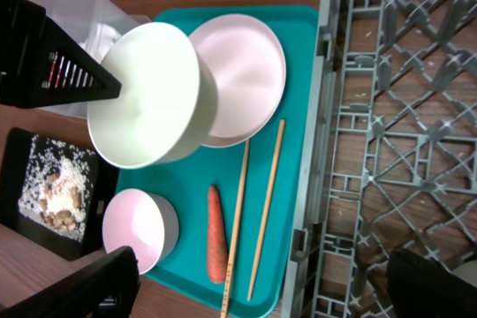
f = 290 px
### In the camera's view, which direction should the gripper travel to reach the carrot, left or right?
Left

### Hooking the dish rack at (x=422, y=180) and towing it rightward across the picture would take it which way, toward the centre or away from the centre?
Away from the centre

